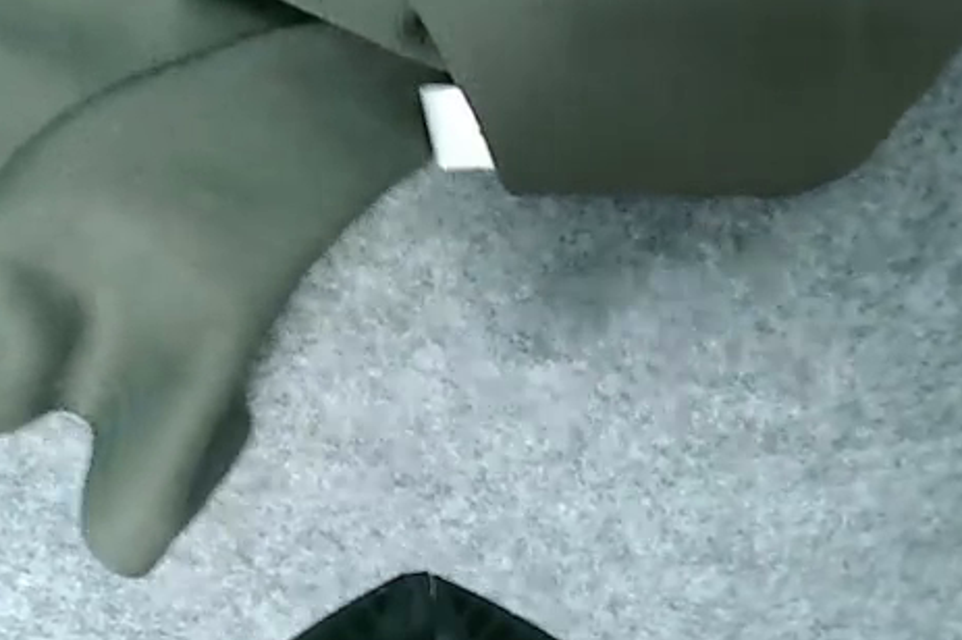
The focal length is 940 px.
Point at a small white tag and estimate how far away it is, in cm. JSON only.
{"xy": [451, 127], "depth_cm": 13.7}
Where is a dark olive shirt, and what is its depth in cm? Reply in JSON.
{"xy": [96, 252], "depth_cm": 13.1}
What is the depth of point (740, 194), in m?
0.151
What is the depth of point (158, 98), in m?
0.122
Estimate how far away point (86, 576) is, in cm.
19.1
